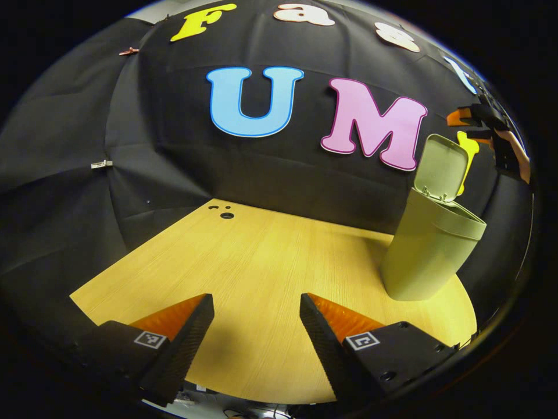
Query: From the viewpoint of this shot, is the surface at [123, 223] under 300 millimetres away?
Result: no
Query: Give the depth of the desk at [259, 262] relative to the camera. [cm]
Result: 48 centimetres
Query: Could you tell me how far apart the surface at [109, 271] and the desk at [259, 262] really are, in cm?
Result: 41 centimetres
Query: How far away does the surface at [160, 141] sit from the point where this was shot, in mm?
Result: 631 millimetres
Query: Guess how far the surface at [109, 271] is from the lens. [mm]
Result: 298 millimetres
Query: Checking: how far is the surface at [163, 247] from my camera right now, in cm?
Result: 46 centimetres
